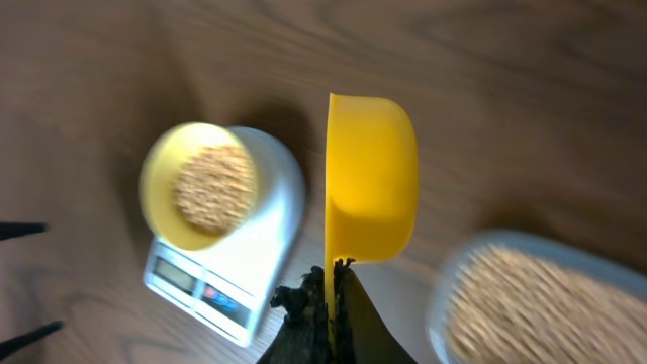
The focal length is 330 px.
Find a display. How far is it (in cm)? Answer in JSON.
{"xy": [167, 271], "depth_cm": 38.2}
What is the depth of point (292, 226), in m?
0.338
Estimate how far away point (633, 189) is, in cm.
27.3
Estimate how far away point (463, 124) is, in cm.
31.7
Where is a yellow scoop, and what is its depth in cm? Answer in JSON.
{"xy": [371, 151], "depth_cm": 9.7}
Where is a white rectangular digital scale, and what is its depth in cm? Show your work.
Pixel: (216, 281)
Edge pixels: (188, 312), (288, 152)
Size in the image = sqrt((288 - 188)**2 + (312 - 152)**2) = 189 px
Real size ~ 21.6 cm
Depth = focal length * real size / size in the image = 330 * 21.6 / 189 = 37.7 cm
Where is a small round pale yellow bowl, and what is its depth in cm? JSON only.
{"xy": [189, 137], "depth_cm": 32.0}
